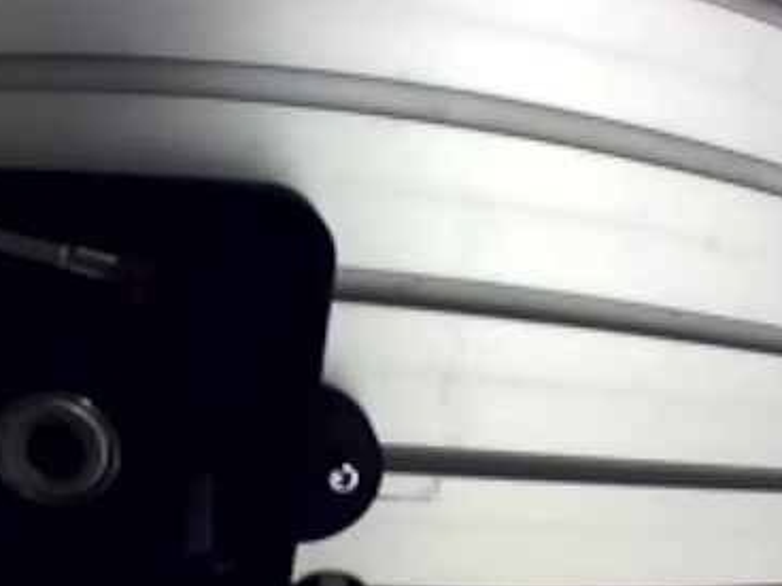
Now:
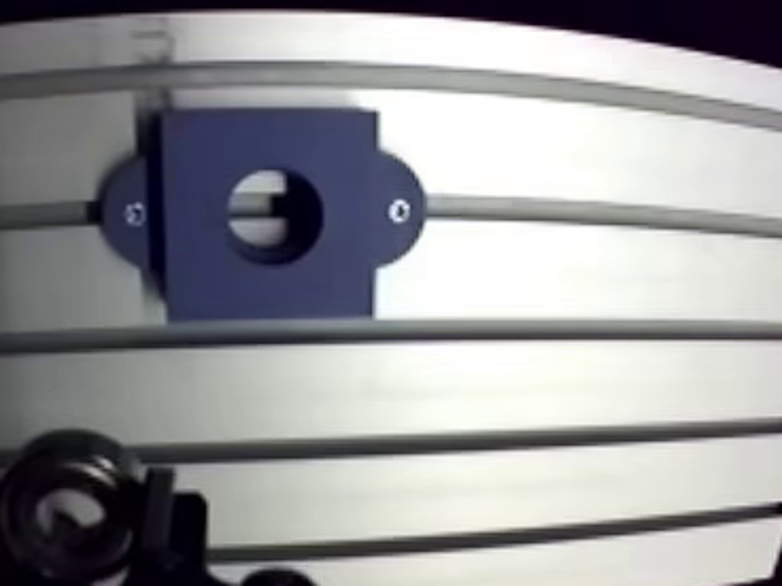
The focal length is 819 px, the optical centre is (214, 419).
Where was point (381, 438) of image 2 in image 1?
[744, 166]
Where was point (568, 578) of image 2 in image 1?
out of view
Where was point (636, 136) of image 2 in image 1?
out of view
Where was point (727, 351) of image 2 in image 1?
out of view
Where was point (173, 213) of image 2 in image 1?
out of view
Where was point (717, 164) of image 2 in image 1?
out of view
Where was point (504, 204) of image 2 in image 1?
out of view
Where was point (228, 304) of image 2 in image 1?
out of view
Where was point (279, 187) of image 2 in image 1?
out of view
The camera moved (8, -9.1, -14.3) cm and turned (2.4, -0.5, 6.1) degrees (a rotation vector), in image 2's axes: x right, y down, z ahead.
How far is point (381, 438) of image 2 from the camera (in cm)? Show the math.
In image 1: (744, 166)
Lens distortion: too large to triangulate
Estimated depth ≈ 34.1 cm
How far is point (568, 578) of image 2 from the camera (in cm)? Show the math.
In image 1: out of view, so can't triangulate
Estimated depth ≈ 36.9 cm
